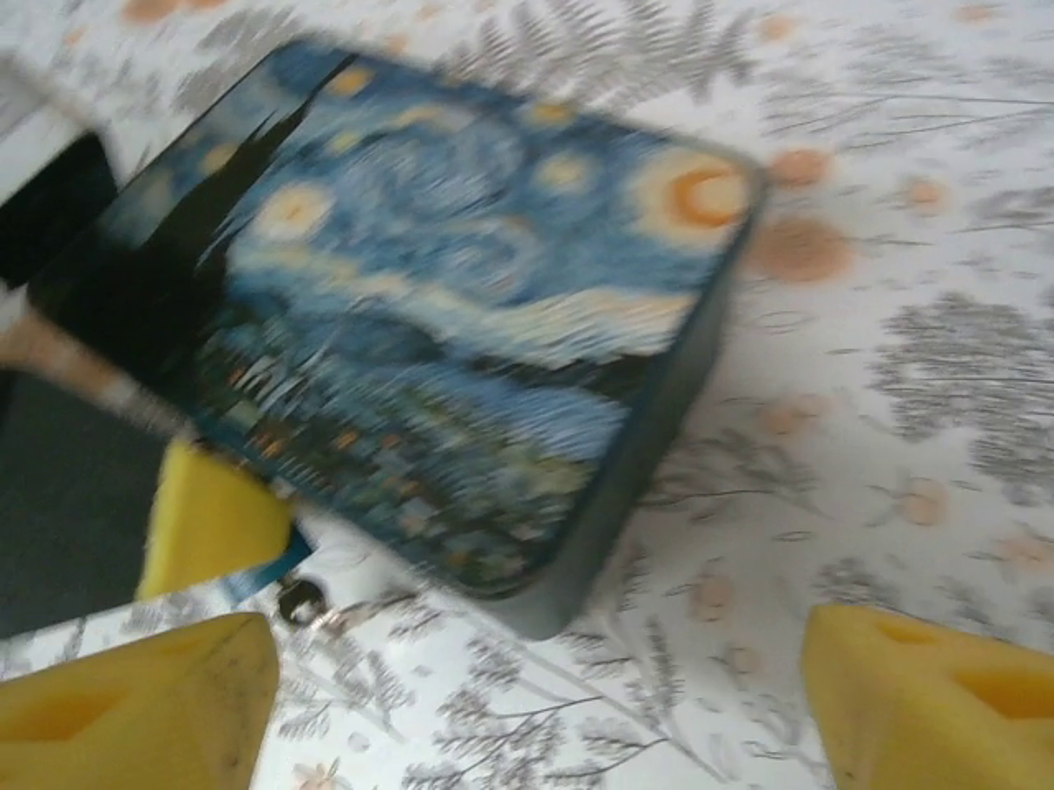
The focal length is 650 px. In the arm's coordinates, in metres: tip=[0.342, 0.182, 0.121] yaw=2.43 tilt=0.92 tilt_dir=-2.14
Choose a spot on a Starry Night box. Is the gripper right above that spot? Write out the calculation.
Starry Night box: at (425, 295)
Spot straight below the gripper: (605, 677)
Offset right in the image ≈ -0.031 m
Offset up in the image ≈ 0.084 m
Image right, in the arm's axes = (cos(yaw), sin(yaw)) = (cos(2.43), sin(2.43)) = (-0.757, 0.653)
Image up, in the arm's axes = (-sin(yaw), cos(yaw)) = (-0.653, -0.757)
Move = offset right × image right + offset up × image up = -0.031 × (-0.757, 0.653) + 0.084 × (-0.653, -0.757) = (-0.031, -0.084) m
Target = tip + move = (0.342, 0.182) + (-0.031, -0.084) = (0.311, 0.098) m
Distance to move = √((-0.031)² + (-0.084)²) = 0.090 m
Lined up (within 0.02 m)? 0.090 ≥ 0.02, so no
